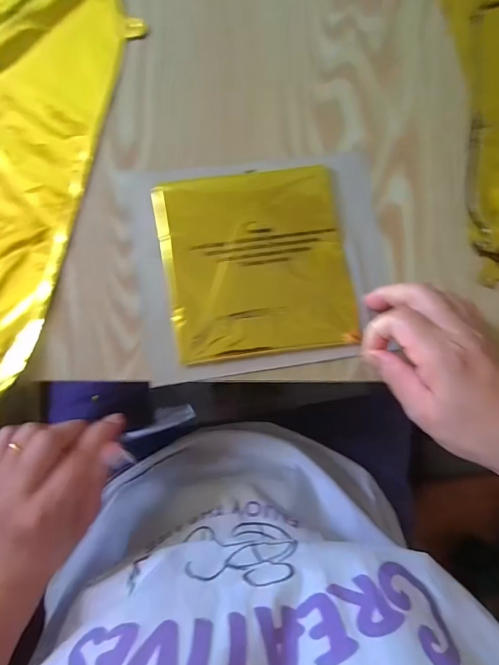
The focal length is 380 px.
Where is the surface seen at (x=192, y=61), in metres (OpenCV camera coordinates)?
(-0.047, -0.225, 0.319)

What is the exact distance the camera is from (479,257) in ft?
1.024

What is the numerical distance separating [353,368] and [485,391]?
96 mm

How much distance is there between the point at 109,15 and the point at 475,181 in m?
0.331

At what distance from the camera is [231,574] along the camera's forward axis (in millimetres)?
220

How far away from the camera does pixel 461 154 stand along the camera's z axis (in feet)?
1.050

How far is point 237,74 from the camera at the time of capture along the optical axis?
0.321 meters

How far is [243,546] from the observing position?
24.7cm

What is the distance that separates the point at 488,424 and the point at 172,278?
0.226 metres

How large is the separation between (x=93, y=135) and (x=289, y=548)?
0.334m

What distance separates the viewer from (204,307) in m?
0.287

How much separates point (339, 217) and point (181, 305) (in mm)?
143

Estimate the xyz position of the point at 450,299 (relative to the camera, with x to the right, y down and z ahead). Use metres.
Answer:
(0.133, -0.022, 0.253)

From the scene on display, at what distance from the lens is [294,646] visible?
18.8 centimetres

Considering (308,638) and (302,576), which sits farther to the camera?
(302,576)

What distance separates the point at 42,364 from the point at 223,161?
0.208 meters

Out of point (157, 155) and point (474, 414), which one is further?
point (157, 155)

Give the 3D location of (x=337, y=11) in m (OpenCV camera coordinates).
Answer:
(0.076, -0.277, 0.330)

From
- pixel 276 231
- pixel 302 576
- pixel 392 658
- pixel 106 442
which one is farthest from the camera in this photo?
pixel 276 231

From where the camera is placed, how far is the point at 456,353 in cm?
22.4

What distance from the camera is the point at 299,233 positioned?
0.979ft

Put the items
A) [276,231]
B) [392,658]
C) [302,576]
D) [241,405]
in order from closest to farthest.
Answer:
[392,658] < [302,576] < [276,231] < [241,405]
